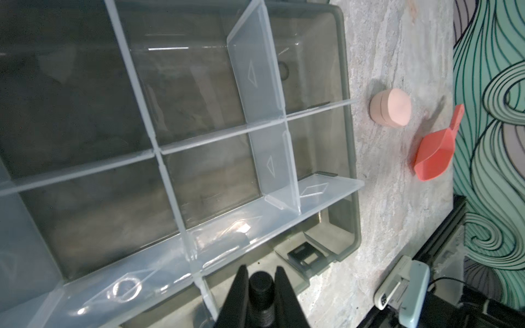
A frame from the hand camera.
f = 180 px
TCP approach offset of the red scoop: 8.8 inches
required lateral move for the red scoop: right
